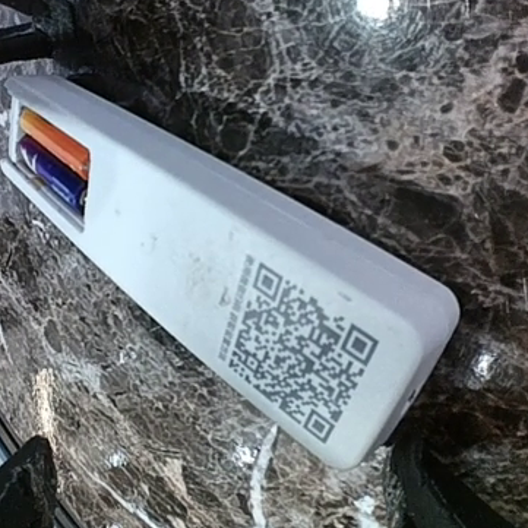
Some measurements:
**If the arm must stay on the far side of the long white plastic remote control from the purple battery at (70, 187), which side of the long white plastic remote control should it be on, left or right?**
right

**If the photo were rotated 180 degrees, which side of the long white plastic remote control would the purple battery at (70, 187) be on, left or right?**
right

**If a background remover erased everything farther away than the nearer of the long white plastic remote control and the purple battery at (70, 187), would the long white plastic remote control be erased?**
no

**Which of the purple battery at (70, 187) or the long white plastic remote control could a straight wire from the camera reach using the shorter length?**
the long white plastic remote control

